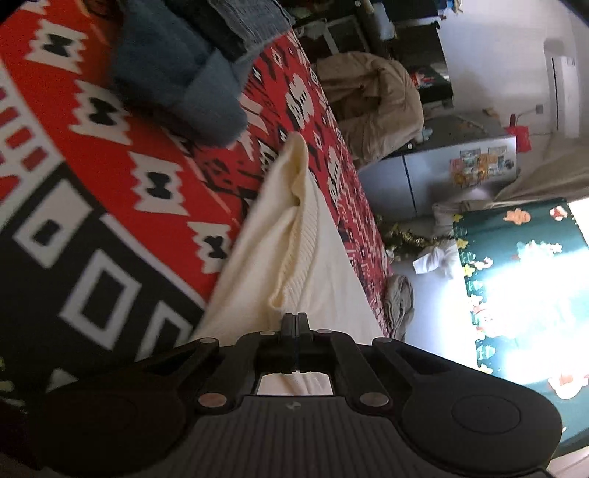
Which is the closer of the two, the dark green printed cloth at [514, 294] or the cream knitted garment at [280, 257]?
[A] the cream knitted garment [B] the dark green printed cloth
[A]

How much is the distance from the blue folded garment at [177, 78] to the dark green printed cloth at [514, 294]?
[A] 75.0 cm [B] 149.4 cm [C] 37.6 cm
[B]

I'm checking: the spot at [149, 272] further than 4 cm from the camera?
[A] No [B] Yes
[B]

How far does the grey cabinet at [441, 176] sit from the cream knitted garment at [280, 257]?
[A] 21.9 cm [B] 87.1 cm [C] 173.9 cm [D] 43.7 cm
[C]

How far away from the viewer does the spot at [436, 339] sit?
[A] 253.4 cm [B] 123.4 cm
[B]

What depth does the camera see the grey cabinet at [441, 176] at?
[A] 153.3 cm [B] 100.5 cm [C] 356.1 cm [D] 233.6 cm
[A]

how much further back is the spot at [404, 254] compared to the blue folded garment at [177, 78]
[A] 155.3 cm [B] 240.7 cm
[A]

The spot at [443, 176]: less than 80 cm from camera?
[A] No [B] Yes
[A]

